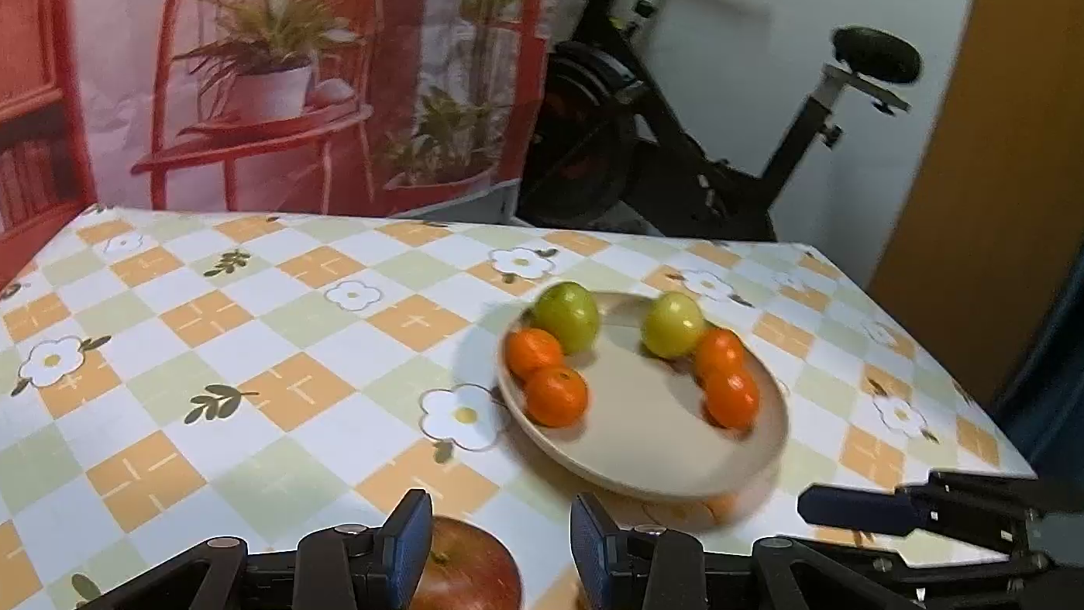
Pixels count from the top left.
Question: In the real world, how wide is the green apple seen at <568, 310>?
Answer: ~4.5 centimeters

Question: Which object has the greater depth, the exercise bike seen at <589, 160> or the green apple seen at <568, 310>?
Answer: the exercise bike

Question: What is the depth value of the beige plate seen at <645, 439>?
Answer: ~34.5 centimeters

